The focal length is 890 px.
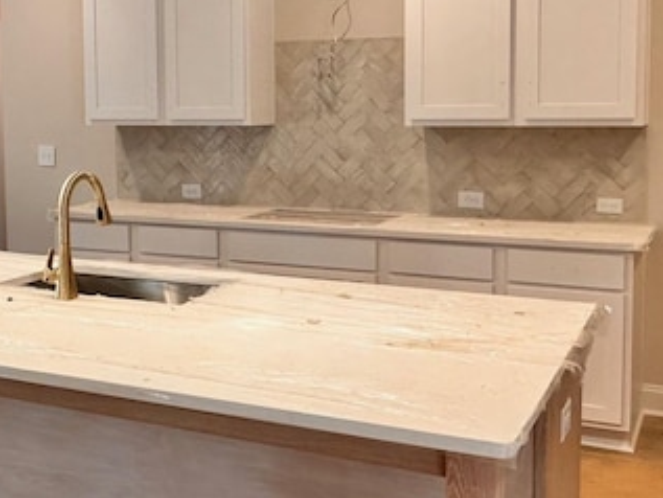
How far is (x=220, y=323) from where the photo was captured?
6.99ft

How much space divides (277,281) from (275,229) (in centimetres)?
149

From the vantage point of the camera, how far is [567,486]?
93.3 inches

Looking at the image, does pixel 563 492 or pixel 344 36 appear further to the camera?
pixel 344 36

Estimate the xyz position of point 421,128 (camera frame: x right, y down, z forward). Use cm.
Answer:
(43, -59, 433)

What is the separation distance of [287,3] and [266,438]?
10.6ft

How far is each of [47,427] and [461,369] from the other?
1.28 metres

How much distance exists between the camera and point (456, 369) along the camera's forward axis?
70.8 inches

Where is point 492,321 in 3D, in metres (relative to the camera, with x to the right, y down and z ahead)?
(0.37, 0.17, 2.16)

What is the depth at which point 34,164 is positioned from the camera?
17.2ft

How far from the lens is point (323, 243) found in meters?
3.97

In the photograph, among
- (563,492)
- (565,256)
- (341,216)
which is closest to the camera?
(563,492)

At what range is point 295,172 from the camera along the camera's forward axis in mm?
4572

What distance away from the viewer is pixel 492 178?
423 centimetres

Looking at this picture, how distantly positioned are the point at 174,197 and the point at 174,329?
9.59ft

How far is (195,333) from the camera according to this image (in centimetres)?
204

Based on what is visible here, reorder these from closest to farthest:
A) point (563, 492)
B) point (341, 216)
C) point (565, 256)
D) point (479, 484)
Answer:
point (479, 484) → point (563, 492) → point (565, 256) → point (341, 216)

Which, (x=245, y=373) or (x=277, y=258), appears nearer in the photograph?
(x=245, y=373)

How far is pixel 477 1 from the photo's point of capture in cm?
384

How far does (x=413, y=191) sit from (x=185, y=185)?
4.27 ft

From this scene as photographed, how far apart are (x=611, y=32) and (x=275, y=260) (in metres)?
1.73

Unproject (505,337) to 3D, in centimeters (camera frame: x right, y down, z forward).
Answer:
(38, 19, 202)

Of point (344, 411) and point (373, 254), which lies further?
point (373, 254)
